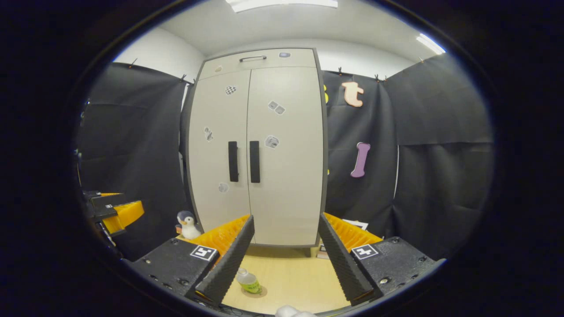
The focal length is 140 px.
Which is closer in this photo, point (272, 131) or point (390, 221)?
point (272, 131)

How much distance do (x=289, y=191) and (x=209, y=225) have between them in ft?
1.244

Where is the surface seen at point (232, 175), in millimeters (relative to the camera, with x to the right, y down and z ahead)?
(-166, 54, 447)

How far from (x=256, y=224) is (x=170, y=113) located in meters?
1.164

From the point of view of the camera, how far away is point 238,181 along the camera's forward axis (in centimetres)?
45.5

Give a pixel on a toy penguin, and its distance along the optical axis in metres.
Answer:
(188, 225), 0.582 metres

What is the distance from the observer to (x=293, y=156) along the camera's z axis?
44.3cm

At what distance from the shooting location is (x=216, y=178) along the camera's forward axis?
45.9 cm

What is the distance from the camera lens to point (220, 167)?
17.85 inches

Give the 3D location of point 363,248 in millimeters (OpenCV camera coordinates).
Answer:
(54, 66, 65)

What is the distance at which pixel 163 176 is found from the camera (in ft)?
2.700

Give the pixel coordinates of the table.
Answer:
[291,281]

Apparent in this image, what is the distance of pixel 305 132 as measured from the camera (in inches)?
17.10

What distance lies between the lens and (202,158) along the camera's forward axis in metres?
0.454

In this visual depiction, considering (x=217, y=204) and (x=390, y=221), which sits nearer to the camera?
(x=217, y=204)

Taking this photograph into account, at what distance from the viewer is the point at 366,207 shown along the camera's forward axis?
0.976m

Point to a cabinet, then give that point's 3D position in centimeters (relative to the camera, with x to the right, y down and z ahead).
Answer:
[257,149], at (-7.6, -4.1, 43.2)

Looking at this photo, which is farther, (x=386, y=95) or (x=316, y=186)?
(x=386, y=95)

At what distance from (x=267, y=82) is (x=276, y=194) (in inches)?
17.20

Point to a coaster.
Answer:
(260, 291)

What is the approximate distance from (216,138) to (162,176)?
0.849 meters
